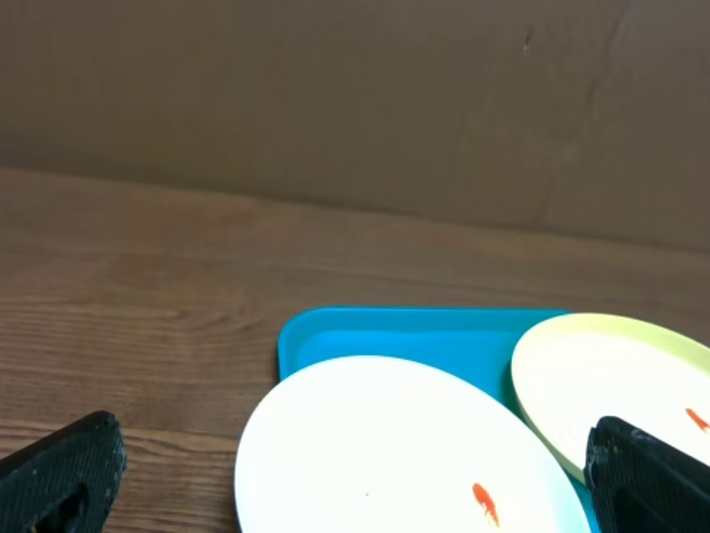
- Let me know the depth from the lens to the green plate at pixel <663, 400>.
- approximately 350 millimetres
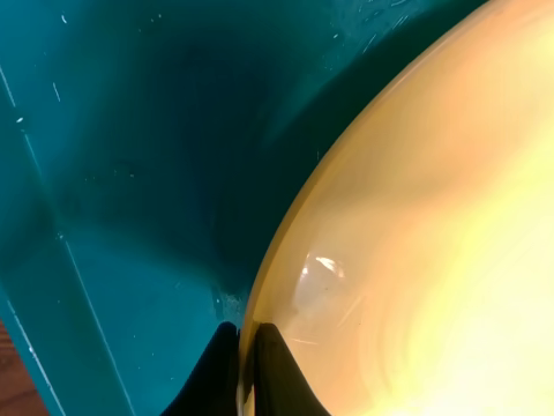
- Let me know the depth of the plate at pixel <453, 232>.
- approximately 100 millimetres
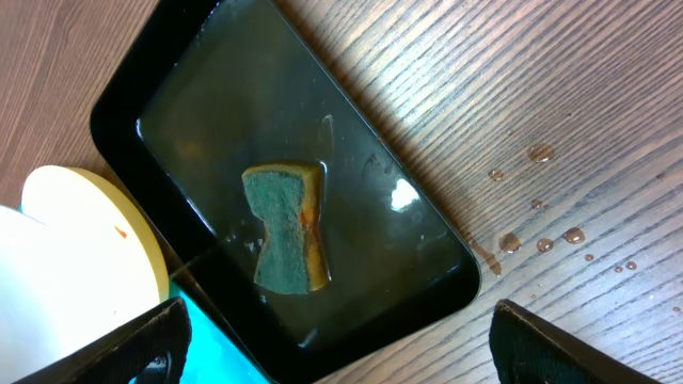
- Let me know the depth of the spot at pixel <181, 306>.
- approximately 92 millimetres
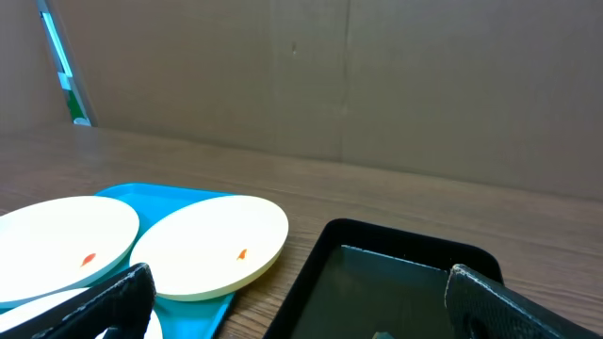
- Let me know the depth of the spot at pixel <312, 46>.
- approximately 573 millimetres
